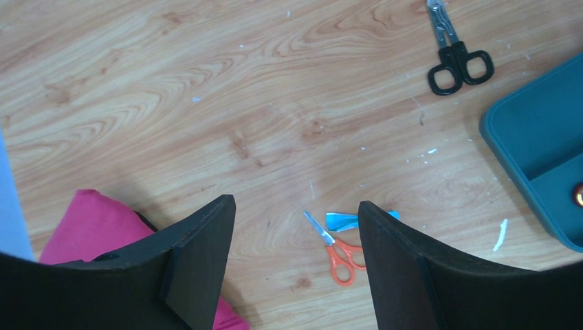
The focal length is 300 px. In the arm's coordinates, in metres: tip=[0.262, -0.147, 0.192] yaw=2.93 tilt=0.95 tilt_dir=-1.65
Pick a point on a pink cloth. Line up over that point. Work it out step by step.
Pink cloth: pixel (100, 226)
Where the gripper would land: (326, 195)
Gap right in the image ≈ -0.233 m
Gap up in the image ≈ -0.038 m
Image right, in the arm's axes = (cos(yaw), sin(yaw)) = (cos(2.93), sin(2.93)) = (-0.978, 0.210)
Image up, in the arm's axes = (-sin(yaw), cos(yaw)) = (-0.210, -0.978)
Move = gap right × image right + gap up × image up = -0.233 × (-0.978, 0.210) + (-0.038) × (-0.210, -0.978) = (0.236, -0.012) m
Goal = tip + move = (0.262, -0.147) + (0.236, -0.012) = (0.498, -0.159) m
Length of the move = √(0.236² + (-0.012)²) = 0.236 m
Already lined up (within 0.02 m)? 0.236 ≥ 0.02, so no
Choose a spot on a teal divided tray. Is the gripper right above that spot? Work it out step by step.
Teal divided tray: pixel (531, 125)
Where the gripper would land: (326, 195)
Gap right in the image ≈ 0.201 m
Gap up in the image ≈ 0.075 m
Image right, in the arm's axes = (cos(yaw), sin(yaw)) = (cos(2.93), sin(2.93)) = (-0.978, 0.210)
Image up, in the arm's axes = (-sin(yaw), cos(yaw)) = (-0.210, -0.978)
Move = gap right × image right + gap up × image up = 0.201 × (-0.978, 0.210) + 0.075 × (-0.210, -0.978) = (-0.212, -0.031) m
Goal = tip + move = (0.262, -0.147) + (-0.212, -0.031) = (0.050, -0.178) m
Length of the move = √((-0.212)² + (-0.031)²) = 0.214 m
Lined up (within 0.02 m)? 0.214 ≥ 0.02, so no
